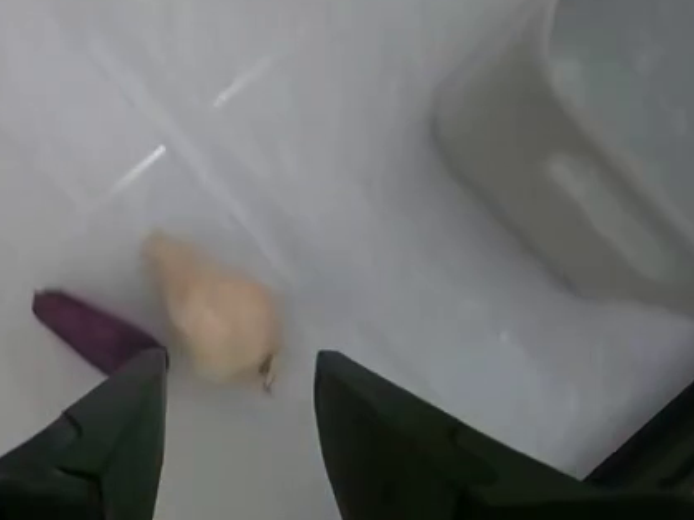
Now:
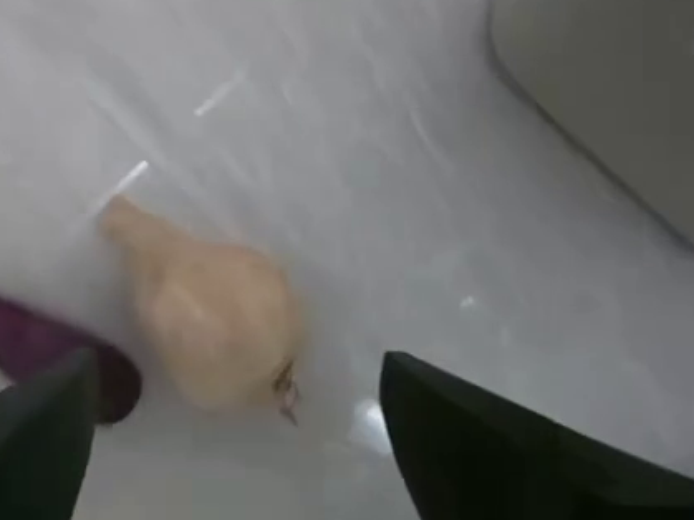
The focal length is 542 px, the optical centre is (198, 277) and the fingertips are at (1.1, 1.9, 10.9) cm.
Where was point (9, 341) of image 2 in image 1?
[82, 333]
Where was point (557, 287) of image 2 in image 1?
[472, 311]
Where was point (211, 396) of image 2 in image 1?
[216, 375]
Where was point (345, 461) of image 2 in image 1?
[305, 424]
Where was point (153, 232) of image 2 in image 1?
[182, 258]
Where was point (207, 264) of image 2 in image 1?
[219, 287]
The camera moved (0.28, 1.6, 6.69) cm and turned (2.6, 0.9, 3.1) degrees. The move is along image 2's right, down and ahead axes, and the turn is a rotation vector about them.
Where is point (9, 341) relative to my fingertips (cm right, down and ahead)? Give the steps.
Match in image 1: (82, 333)
Lens distortion: small
Without the rotation = (82, 333) rotated by (-2.6, -0.9, -3.1) degrees = (76, 365)
Parallax in x = 76 - 9 = 67 px
Pixels from centre = 76 - 198 = -122 px
Depth = (focal length * move right - pixels from centre * move ahead) / parallax = (542 * 0.28 - (-122) * 6.69) / 67 = (151.76 - (-816.18)) / 67 = 967.94 / 67 = 14.4 cm
Right of the camera = (x - centre x) * depth / focal length = (9 - 198) * 14.4 / 542 = -5.0 cm
Down from the camera = (y - centre y) * depth / focal length = (341 - 277) * 14.4 / 542 = 1.7 cm
From the fingertips = (right, down, depth) - fingertips = (-5.0, 1.7, 14.4) - (1.1, 1.9, 10.9) = (-6.1, -0.2, 3.5) cm
Between the fingers? no
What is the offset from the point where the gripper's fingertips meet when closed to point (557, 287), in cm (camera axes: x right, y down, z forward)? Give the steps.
Match in image 1: (472, 311)
Lens distortion: small
Without the rotation = (472, 311) rotated by (-2.6, -0.9, -3.1) degrees = (464, 321)
Parallax in x = 464 - 557 = -93 px
Pixels from centre = 464 - 198 = 266 px
Depth = (focal length * move right - pixels from centre * move ahead) / parallax = (542 * 0.28 - 266 * 6.69) / (-93) = (151.76 - 1779.54) / (-93) = -1627.78 / (-93) = 17.5 cm
Right of the camera = (x - centre x) * depth / focal length = (557 - 198) * 17.5 / 542 = 11.6 cm
Down from the camera = (y - centre y) * depth / focal length = (287 - 277) * 17.5 / 542 = 0.3 cm
From the fingertips = (right, down, depth) - fingertips = (11.6, 0.3, 17.5) - (1.1, 1.9, 10.9) = (10.5, -1.6, 6.6) cm
Between the fingers? no
